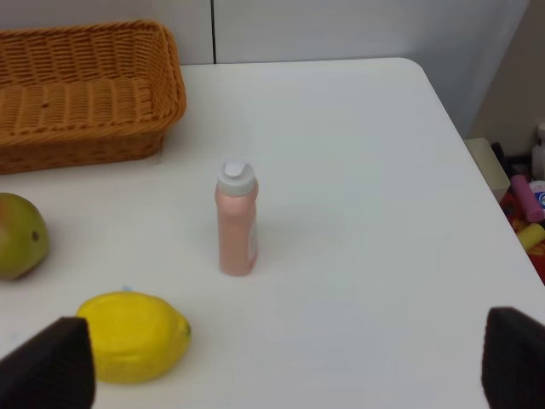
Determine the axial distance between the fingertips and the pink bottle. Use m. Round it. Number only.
0.27
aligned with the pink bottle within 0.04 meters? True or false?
false
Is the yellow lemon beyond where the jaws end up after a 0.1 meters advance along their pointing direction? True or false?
true
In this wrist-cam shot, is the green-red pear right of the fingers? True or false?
false
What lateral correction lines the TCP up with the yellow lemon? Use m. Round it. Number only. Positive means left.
0.10
